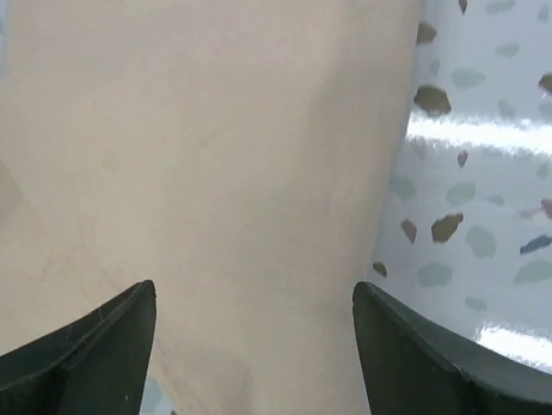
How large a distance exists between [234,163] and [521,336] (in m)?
0.182

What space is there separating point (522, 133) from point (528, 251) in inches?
2.48

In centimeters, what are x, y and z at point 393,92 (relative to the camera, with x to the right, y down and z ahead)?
(6.1, -5.9, 24.9)

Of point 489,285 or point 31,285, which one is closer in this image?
point 489,285

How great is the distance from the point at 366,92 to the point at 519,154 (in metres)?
0.090

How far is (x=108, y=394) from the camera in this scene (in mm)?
99

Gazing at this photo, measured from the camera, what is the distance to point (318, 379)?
229mm

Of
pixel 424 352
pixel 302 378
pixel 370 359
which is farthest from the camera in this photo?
pixel 302 378

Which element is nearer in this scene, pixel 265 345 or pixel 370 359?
pixel 370 359

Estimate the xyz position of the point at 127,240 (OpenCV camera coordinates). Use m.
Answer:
(-0.086, 0.019, 0.267)

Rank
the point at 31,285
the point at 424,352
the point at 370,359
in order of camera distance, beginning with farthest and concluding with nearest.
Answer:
the point at 31,285, the point at 370,359, the point at 424,352

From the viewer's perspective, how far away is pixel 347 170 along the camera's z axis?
239 mm

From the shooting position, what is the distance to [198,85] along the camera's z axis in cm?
26.3

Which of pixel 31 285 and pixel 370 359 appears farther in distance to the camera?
pixel 31 285

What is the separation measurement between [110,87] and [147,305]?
0.606 ft

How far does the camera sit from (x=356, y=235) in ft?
0.785

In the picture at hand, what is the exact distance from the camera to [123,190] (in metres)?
0.265

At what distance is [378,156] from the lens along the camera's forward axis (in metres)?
0.241

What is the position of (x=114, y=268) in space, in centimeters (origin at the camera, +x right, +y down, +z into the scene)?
(-9.5, 3.6, 26.9)

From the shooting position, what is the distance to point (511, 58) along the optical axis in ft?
0.838

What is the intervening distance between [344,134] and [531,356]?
15.9 centimetres

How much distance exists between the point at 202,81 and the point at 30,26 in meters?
0.155

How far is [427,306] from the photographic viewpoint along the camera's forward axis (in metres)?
0.271
